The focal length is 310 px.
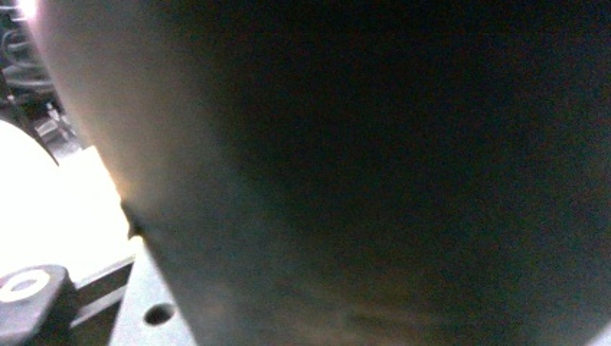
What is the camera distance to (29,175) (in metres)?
0.270

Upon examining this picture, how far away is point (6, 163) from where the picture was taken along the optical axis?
273 millimetres

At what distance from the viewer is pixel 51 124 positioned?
173.2 centimetres

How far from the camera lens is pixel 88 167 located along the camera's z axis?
503mm
